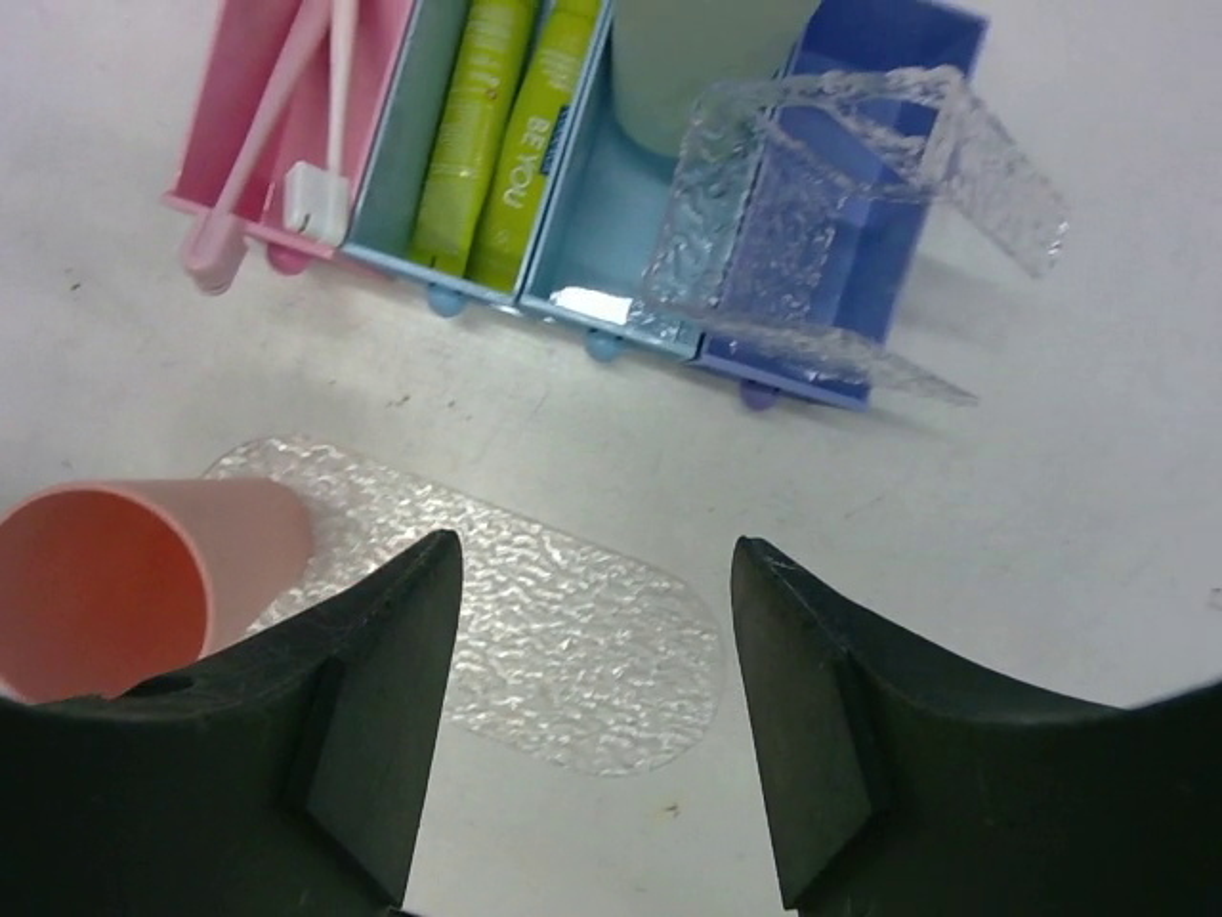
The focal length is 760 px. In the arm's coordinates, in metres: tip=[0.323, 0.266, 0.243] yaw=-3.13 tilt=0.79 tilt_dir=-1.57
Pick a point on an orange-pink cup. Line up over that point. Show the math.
Orange-pink cup: at (128, 577)
Where the gripper would land: (595, 456)
Offset right in the image ≈ -0.206 m
Offset up in the image ≈ -0.050 m
Image right, in the arm's axes = (cos(yaw), sin(yaw)) = (cos(-3.13), sin(-3.13)) = (-1.000, -0.012)
Image up, in the arm's axes = (-sin(yaw), cos(yaw)) = (0.012, -1.000)
Move = offset right * image right + offset up * image up = -0.206 * (-1.000, -0.012) + (-0.050) * (0.012, -1.000) = (0.205, 0.052) m
Goal = tip + move = (0.323, 0.266) + (0.205, 0.052) = (0.528, 0.318) m
Length of the move = sqrt(0.205^2 + 0.052^2) = 0.211 m
Lined up to begin with (within 0.02 m)? 0.211 >= 0.02, so no
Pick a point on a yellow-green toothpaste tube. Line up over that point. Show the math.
Yellow-green toothpaste tube: at (499, 29)
Where the gripper would land: (595, 456)
Offset right in the image ≈ -0.043 m
Offset up in the image ≈ 0.195 m
Image right, in the arm's axes = (cos(yaw), sin(yaw)) = (cos(-3.13), sin(-3.13)) = (-1.000, -0.012)
Image up, in the arm's axes = (-sin(yaw), cos(yaw)) = (0.012, -1.000)
Move = offset right * image right + offset up * image up = -0.043 * (-1.000, -0.012) + 0.195 * (0.012, -1.000) = (0.045, -0.194) m
Goal = tip + move = (0.323, 0.266) + (0.045, -0.194) = (0.368, 0.072) m
Length of the move = sqrt(0.045^2 + (-0.194)^2) = 0.199 m
Lined up to begin with (within 0.02 m)? 0.199 >= 0.02, so no
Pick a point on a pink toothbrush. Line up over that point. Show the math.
Pink toothbrush: at (214, 249)
Where the gripper would land: (595, 456)
Offset right in the image ≈ -0.145 m
Offset up in the image ≈ 0.087 m
Image right, in the arm's axes = (cos(yaw), sin(yaw)) = (cos(-3.13), sin(-3.13)) = (-1.000, -0.012)
Image up, in the arm's axes = (-sin(yaw), cos(yaw)) = (0.012, -1.000)
Move = offset right * image right + offset up * image up = -0.145 * (-1.000, -0.012) + 0.087 * (0.012, -1.000) = (0.146, -0.085) m
Goal = tip + move = (0.323, 0.266) + (0.146, -0.085) = (0.469, 0.181) m
Length of the move = sqrt(0.146^2 + (-0.085)^2) = 0.169 m
Lined up to begin with (within 0.02 m)? 0.169 >= 0.02, so no
